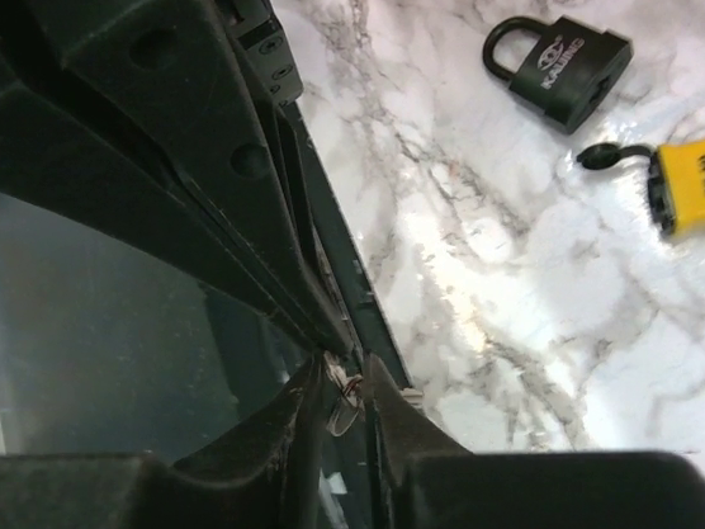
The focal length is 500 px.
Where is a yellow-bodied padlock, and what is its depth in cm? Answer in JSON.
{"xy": [698, 185], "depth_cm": 25.4}
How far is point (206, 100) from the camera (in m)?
0.087
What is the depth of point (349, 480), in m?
0.373
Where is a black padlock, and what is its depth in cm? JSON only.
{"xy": [571, 70], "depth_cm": 28.8}
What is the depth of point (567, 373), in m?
0.305
